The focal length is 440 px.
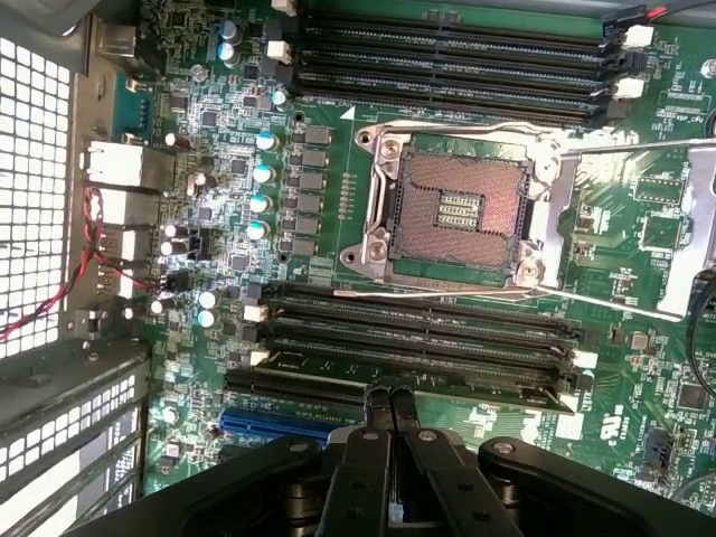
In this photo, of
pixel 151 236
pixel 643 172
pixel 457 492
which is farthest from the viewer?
pixel 151 236

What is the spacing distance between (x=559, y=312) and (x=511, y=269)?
0.032 m

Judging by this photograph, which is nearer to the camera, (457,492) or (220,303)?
(457,492)

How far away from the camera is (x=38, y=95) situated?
0.525ft

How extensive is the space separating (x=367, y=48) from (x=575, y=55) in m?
0.092

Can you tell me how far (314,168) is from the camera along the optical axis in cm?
20.5

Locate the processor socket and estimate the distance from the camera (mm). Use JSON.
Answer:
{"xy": [460, 209], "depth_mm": 203}

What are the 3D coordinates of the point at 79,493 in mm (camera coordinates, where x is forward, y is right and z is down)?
(185, -118, 94)

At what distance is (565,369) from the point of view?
0.647 feet

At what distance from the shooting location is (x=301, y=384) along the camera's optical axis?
20.9 cm

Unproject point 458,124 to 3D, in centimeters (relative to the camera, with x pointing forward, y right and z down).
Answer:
(20.0, 4.6, -6.8)

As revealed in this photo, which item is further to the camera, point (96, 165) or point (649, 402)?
point (649, 402)

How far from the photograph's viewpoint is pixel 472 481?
7.8cm

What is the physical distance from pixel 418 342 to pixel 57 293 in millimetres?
159

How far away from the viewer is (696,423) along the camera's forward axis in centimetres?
20.5

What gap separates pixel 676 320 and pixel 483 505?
117 mm

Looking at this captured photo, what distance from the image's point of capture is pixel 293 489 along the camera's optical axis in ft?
0.286

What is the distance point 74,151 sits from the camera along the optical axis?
0.590 feet
